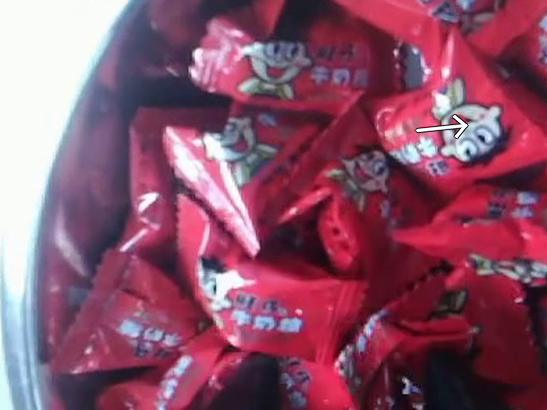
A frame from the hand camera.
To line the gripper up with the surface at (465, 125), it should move 2.0 centimetres to the right and 4.9 centimetres up.
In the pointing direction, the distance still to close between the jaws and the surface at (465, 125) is 1.1 centimetres.
